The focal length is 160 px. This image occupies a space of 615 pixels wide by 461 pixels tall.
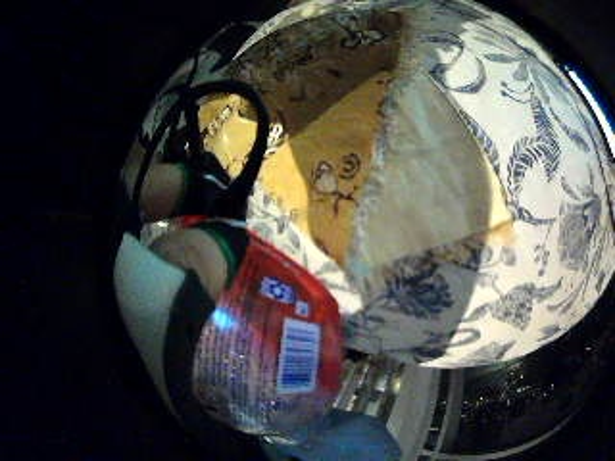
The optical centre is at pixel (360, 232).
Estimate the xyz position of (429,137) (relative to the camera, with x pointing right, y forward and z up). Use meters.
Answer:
(0.043, 0.080, 0.059)

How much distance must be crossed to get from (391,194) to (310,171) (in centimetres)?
6.5

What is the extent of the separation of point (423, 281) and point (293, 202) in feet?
0.44

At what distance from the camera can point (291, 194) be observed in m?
0.13

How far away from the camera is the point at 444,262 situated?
0.11m

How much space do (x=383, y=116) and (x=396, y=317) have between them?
0.618 feet

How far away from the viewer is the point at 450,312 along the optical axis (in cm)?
12.4

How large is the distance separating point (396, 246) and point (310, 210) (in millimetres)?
77

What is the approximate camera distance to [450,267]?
0.11 meters

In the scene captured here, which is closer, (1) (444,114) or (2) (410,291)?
(1) (444,114)

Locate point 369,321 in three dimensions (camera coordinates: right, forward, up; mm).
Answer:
(12, 183, -116)

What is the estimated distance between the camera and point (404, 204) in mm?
106

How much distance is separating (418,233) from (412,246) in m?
0.01

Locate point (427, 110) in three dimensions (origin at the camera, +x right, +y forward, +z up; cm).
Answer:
(4.1, 7.2, 7.6)

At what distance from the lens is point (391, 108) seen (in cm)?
7.8

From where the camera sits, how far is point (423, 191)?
97mm

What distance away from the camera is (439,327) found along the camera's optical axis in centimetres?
13.9

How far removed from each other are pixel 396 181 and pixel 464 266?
82 millimetres

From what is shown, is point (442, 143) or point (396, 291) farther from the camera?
point (396, 291)

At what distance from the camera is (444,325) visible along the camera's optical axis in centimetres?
13.4

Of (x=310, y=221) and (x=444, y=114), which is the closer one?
(x=444, y=114)
